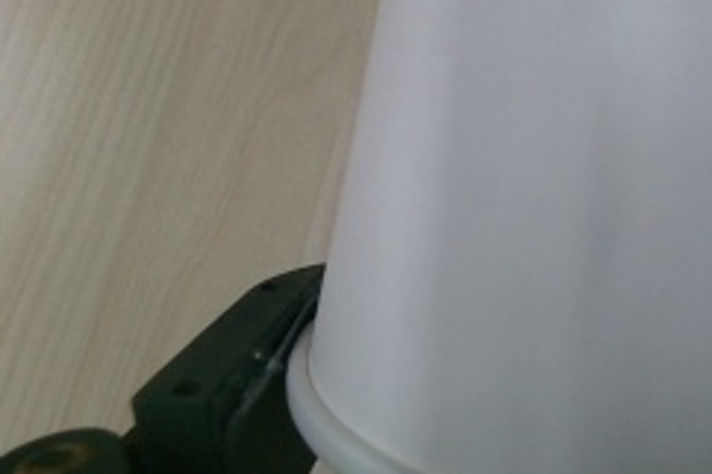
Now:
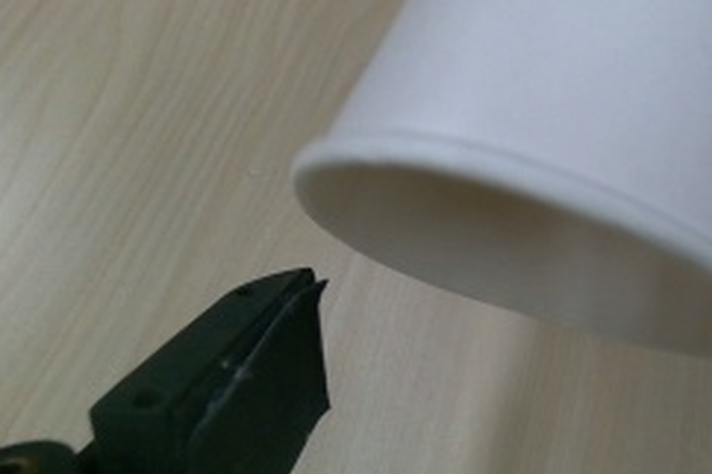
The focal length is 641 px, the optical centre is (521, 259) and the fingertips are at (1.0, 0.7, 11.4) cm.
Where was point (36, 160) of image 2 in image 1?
out of view
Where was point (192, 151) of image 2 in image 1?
[150, 20]
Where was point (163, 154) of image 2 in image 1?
[117, 25]
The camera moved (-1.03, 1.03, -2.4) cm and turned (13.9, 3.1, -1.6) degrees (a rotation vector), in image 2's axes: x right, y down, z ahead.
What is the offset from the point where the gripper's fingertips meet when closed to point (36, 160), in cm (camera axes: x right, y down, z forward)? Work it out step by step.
Match in image 1: out of view, so can't triangulate
Estimated depth ≈ 24.8 cm
Right of the camera ≈ -19.0 cm
Down from the camera ≈ -3.9 cm
From the fingertips = (right, down, depth) - fingertips = (-19.0, -3.9, 24.8) - (1.0, 0.7, 11.4) = (-20.0, -4.6, 13.4) cm
If I closed now, would that point be between the fingertips? no
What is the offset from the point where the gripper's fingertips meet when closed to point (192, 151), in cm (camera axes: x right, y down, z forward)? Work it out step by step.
Match in image 1: (150, 20)
Lens distortion: small
With the camera's turn undone = (150, 20) rotated by (-13.9, -3.1, 1.6) degrees = (131, 170)
Disparity in x = 131 - 192 = -61 px
Pixels from centre = 131 - 521 = -390 px
Depth = (focal length * move right - pixels from centre * move ahead) / disparity = (641 * (-1.03) - (-390) * (-2.4)) / (-61) = (-660.23 - 936) / (-61) = -1596.23 / (-61) = 26.2 cm
Right of the camera = (x - centre x) * depth / focal length = (192 - 521) * 26.2 / 641 = -13.4 cm
Down from the camera = (y - centre y) * depth / focal length = (151 - 259) * 26.2 / 641 = -4.4 cm
From the fingertips = (right, down, depth) - fingertips = (-13.4, -4.4, 26.2) - (1.0, 0.7, 11.4) = (-14.4, -5.1, 14.8) cm
If I closed now, would that point be between the fingertips? no
